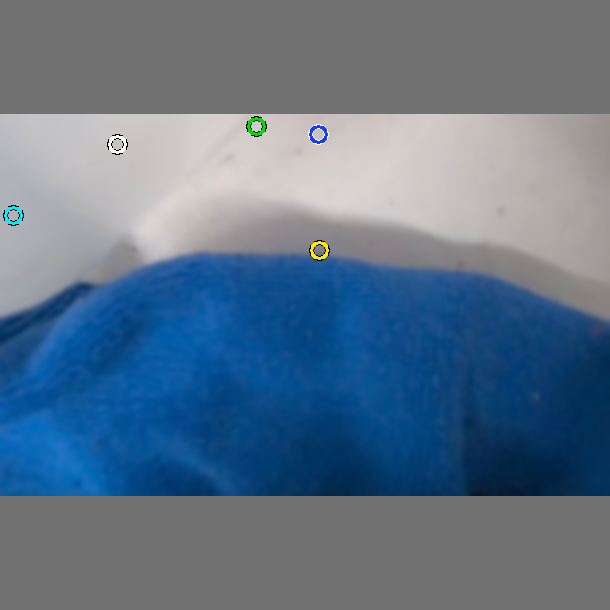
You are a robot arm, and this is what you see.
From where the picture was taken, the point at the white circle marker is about 8.9 cm away.
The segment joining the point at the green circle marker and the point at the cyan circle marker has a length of 4.9 cm.
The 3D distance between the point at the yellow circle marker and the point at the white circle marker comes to 4.3 cm.
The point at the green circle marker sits 8.8 cm from the camera.
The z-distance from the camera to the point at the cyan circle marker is 9.2 cm.
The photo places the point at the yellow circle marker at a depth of 9.1 cm.
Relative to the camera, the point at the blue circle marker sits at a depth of 8.7 cm.
